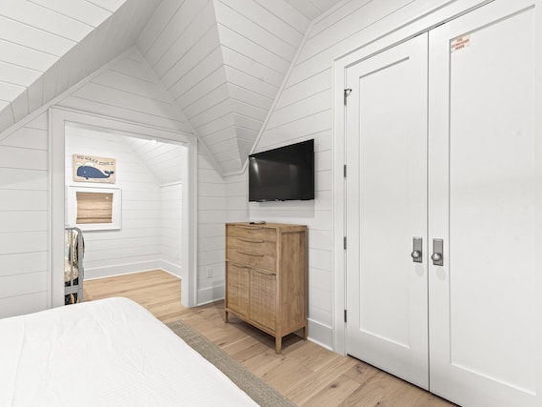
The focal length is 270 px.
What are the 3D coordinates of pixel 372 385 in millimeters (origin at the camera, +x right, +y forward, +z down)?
(677, 1830, 1211)

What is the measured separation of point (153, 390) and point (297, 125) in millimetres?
2266

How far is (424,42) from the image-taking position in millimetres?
1786

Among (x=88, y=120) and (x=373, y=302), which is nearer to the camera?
(x=373, y=302)

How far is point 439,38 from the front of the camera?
172 cm

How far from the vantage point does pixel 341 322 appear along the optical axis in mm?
2232

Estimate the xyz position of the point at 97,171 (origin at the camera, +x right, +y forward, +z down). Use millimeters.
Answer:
(-2880, 4498, -539)

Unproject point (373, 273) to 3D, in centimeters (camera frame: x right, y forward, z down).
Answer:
(77, 205, 52)

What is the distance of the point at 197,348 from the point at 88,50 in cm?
242

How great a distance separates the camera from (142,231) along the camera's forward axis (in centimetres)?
498

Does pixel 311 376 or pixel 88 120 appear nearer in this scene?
pixel 311 376

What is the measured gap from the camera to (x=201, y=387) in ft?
2.89

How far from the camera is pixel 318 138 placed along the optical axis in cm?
240

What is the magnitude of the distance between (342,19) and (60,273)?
10.8 feet

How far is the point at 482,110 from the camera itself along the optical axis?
1574 mm

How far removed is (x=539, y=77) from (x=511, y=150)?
0.36 m

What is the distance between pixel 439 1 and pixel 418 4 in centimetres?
13

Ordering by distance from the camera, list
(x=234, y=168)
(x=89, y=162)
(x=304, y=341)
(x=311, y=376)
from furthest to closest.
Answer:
1. (x=89, y=162)
2. (x=234, y=168)
3. (x=304, y=341)
4. (x=311, y=376)

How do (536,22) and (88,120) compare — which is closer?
(536,22)

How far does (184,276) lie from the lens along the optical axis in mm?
3301

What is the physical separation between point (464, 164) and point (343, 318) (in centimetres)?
142

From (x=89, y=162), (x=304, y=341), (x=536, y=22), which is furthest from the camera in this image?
(x=89, y=162)

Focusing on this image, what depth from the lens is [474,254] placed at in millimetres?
1609
